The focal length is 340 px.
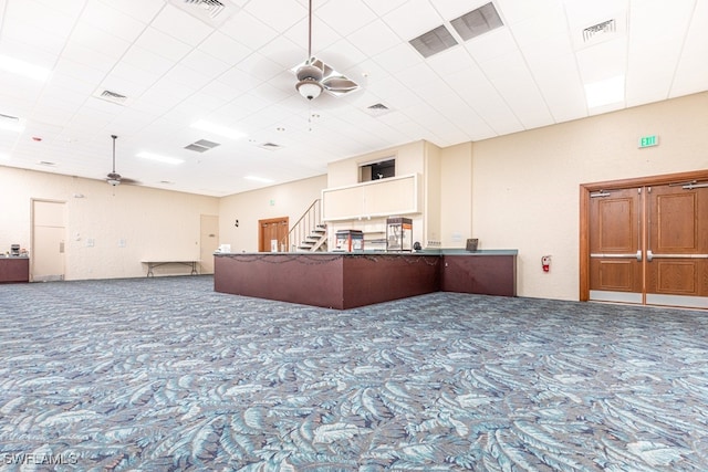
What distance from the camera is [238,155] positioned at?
946 centimetres

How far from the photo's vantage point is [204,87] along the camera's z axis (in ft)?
18.6

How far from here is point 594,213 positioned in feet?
21.9

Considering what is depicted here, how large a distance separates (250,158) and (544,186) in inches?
299

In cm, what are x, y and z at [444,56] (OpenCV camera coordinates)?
(128, -254, 481)

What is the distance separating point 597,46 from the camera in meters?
4.51

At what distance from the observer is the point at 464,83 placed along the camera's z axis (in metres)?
5.53

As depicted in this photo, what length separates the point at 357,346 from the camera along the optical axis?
10.7 feet

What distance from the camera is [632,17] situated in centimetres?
397

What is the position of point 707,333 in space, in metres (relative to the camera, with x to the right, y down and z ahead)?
(4.10, 1.13, 3.94)

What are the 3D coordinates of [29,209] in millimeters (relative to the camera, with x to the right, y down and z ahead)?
(-10292, -842, 10758)

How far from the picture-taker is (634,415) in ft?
6.32

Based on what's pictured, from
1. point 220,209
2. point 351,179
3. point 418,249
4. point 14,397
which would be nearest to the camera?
point 14,397

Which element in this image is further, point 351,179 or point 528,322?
point 351,179

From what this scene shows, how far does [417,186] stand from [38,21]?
668 cm

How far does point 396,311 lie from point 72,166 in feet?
36.2

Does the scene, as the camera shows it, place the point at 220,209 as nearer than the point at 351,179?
No

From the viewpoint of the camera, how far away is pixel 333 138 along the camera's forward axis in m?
8.14

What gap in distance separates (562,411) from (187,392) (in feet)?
7.47

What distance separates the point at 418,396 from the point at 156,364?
2071 mm

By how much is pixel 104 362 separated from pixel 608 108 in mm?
8311

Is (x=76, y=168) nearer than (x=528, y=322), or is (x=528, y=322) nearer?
(x=528, y=322)

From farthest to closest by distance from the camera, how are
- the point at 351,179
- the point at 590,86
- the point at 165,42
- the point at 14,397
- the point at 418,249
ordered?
1. the point at 351,179
2. the point at 418,249
3. the point at 590,86
4. the point at 165,42
5. the point at 14,397
